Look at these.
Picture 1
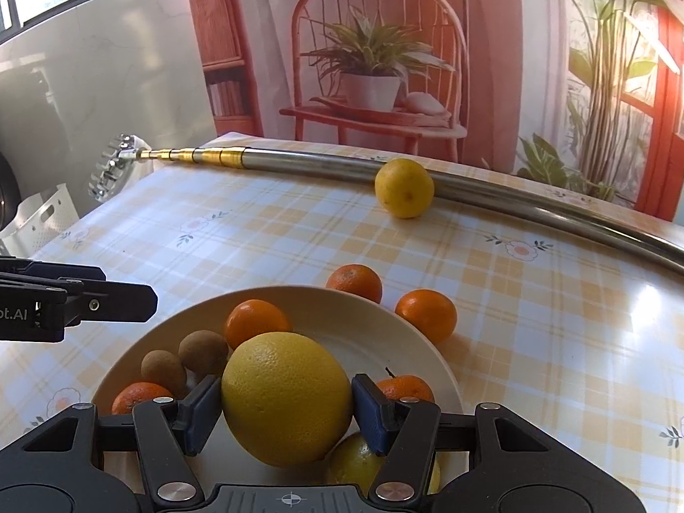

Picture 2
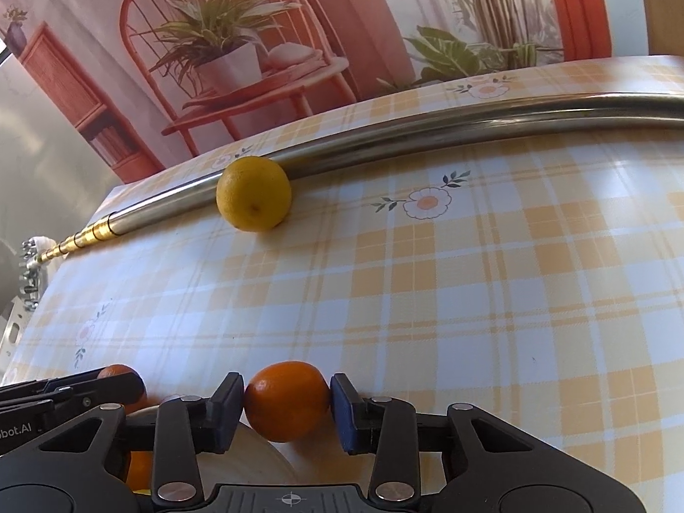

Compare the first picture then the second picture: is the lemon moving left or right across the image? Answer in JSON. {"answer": "left"}
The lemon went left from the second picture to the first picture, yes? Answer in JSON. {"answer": "no"}
